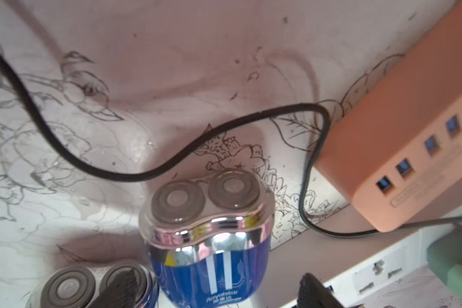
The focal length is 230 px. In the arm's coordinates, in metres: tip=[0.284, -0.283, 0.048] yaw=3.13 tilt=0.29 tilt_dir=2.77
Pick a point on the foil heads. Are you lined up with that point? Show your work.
Foil heads: pixel (178, 204)
Spot straight below the gripper: (215, 275)
Error right in the picture ≈ -0.011 m
Error up in the picture ≈ 0.031 m
Picture right, in the arm's axes = (cos(yaw), sin(yaw)) = (cos(3.13), sin(3.13)) = (-1.000, 0.012)
Picture up, in the arm's axes = (-sin(yaw), cos(yaw)) = (-0.012, -1.000)
Move = error right × picture right + error up × picture up = -0.011 × (-1.000, 0.012) + 0.031 × (-0.012, -1.000) = (0.011, -0.031) m
Target = tip + move = (0.284, -0.283) + (0.011, -0.031) = (0.295, -0.314) m
Length of the move = √(0.011² + (-0.031)²) = 0.033 m
Lined up (within 0.02 m)? 0.033 ≥ 0.02, so no
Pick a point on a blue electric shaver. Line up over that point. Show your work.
Blue electric shaver: pixel (206, 256)
Spot straight below the gripper: (215, 275)
Error right in the picture ≈ -0.004 m
Error up in the picture ≈ 0.012 m
Picture right, in the arm's axes = (cos(yaw), sin(yaw)) = (cos(3.13), sin(3.13)) = (-1.000, 0.012)
Picture up, in the arm's axes = (-sin(yaw), cos(yaw)) = (-0.012, -1.000)
Move = error right × picture right + error up × picture up = -0.004 × (-1.000, 0.012) + 0.012 × (-0.012, -1.000) = (0.004, -0.012) m
Target = tip + move = (0.284, -0.283) + (0.004, -0.012) = (0.288, -0.295) m
Length of the move = √(0.004² + (-0.012)²) = 0.013 m
Lined up to begin with (within 0.02 m)? 0.013 < 0.02, so yes
